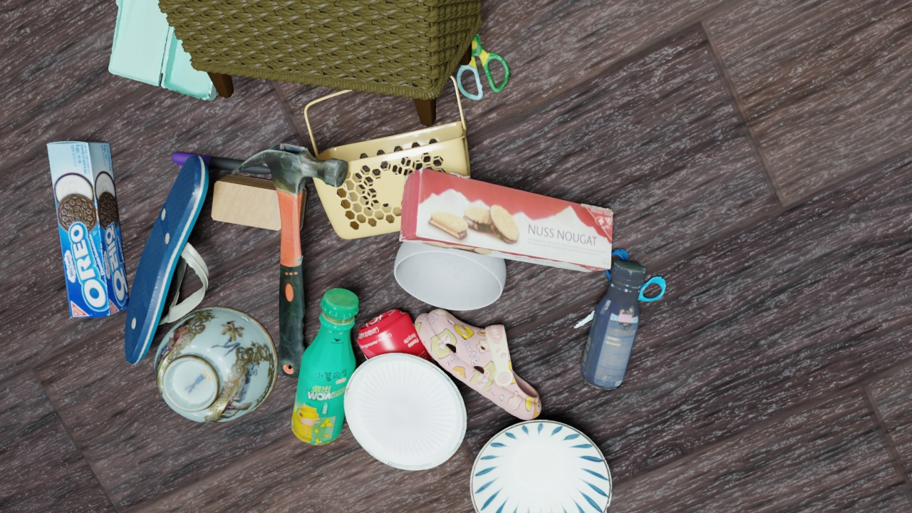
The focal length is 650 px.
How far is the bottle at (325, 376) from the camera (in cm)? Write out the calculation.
Edge pixels: (345, 288), (311, 444)
True size ~ 20.1 cm
Apparent size = sqrt((345 - 311)**2 + (444 - 288)**2) = 160 px
Depth = focal length * true size / apparent size = 650 * 20.1 / 160 = 81.7 cm
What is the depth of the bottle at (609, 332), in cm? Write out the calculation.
Edge pixels: (631, 260), (598, 387)
True size ~ 16.3 cm
Apparent size = sqrt((631 - 598)**2 + (387 - 260)**2) = 131 px
Depth = focal length * true size / apparent size = 650 * 16.3 / 131 = 80.9 cm
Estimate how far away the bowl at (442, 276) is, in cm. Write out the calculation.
Edge pixels: (393, 266), (504, 288)
True size ~ 13.7 cm
Apparent size = sqrt((504 - 393)**2 + (288 - 266)**2) = 113 px
Depth = focal length * true size / apparent size = 650 * 13.7 / 113 = 78.8 cm
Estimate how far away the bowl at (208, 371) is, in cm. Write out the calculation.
Edge pixels: (154, 364), (277, 364)
True size ~ 16.0 cm
Apparent size = 277 - 154 = 123 px
Depth = focal length * true size / apparent size = 650 * 16.0 / 123 = 84.6 cm
